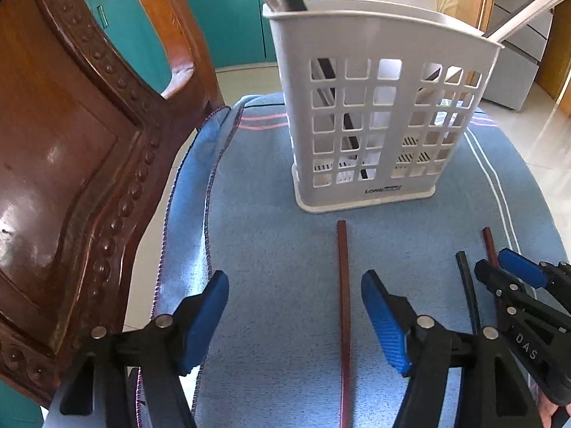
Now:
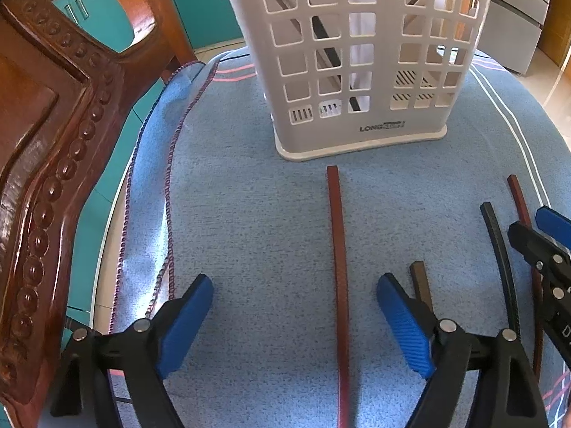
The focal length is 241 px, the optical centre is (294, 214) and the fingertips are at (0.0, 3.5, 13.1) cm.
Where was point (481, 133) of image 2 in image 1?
[465, 193]
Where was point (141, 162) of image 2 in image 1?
[177, 199]
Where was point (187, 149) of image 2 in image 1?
[222, 194]
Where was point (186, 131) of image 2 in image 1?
[220, 177]
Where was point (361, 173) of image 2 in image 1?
[364, 227]
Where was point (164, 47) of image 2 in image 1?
[201, 93]
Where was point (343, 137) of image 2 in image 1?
[352, 196]
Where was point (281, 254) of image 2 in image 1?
[299, 288]
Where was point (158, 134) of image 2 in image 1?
[191, 173]
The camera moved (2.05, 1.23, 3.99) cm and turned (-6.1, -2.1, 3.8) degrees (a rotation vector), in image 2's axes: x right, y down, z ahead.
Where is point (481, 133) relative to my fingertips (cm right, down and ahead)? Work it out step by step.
In image 1: (465, 193)
Lens distortion: too large to triangulate
Estimated depth ~ 14.5 cm
Right of the camera ~ 15.5 cm
Down from the camera ~ -6.6 cm
From the fingertips = (right, down, depth) - fingertips = (15.5, -6.6, 14.5) - (0.0, 3.5, 13.1) = (15.5, -10.1, 1.4) cm
Between the fingers? no
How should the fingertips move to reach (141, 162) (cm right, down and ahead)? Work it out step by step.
In image 1: (177, 199)
Lens distortion: too large to triangulate
Estimated depth ~ 15.2 cm
Right of the camera ~ -11.5 cm
Down from the camera ~ -3.9 cm
From the fingertips = (right, down, depth) - fingertips = (-11.5, -3.9, 15.2) - (0.0, 3.5, 13.1) = (-11.5, -7.4, 2.1) cm
Between the fingers? no
